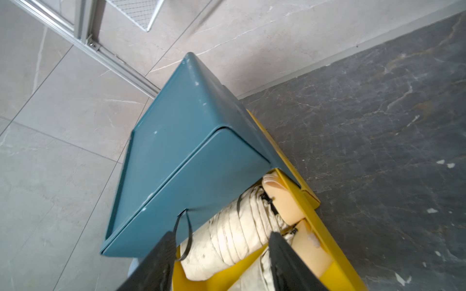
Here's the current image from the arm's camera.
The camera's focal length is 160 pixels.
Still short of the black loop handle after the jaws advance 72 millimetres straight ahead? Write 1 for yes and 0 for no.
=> 0
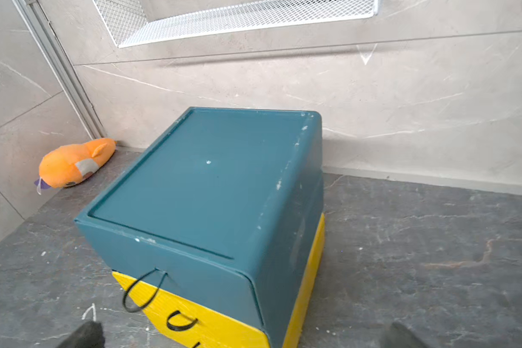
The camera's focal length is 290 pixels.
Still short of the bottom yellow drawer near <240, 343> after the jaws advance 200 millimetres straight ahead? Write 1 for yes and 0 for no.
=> 0
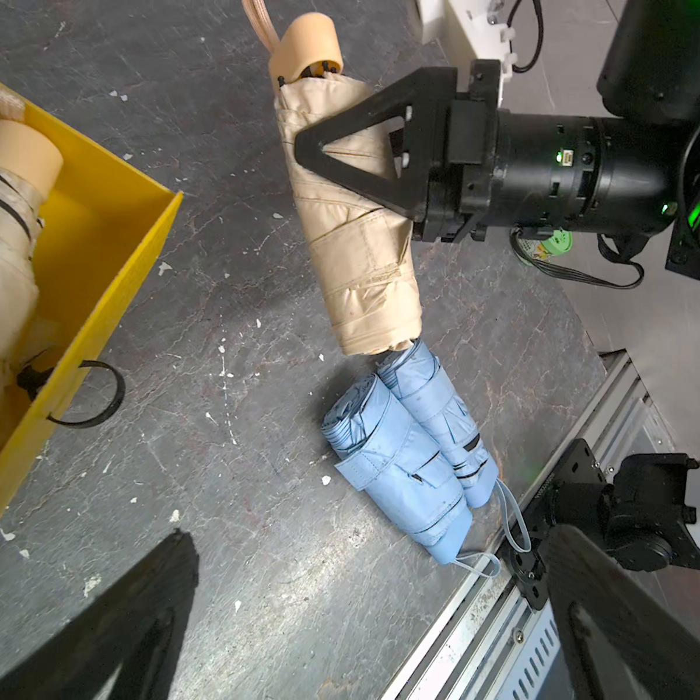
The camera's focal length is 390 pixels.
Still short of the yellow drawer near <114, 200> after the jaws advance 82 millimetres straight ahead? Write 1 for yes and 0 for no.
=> 1
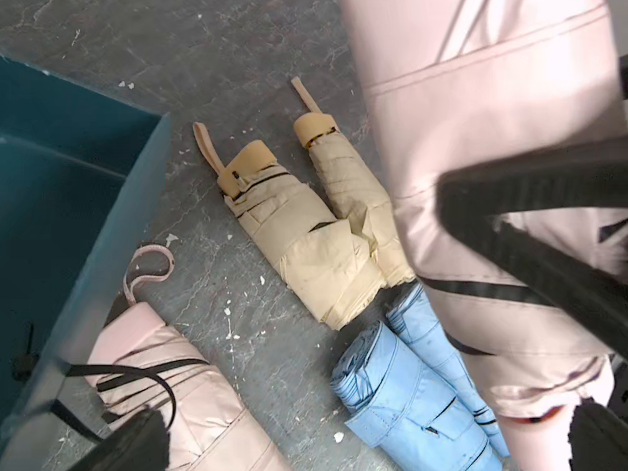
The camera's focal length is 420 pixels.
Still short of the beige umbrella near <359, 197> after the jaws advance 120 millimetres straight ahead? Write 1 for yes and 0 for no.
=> 1
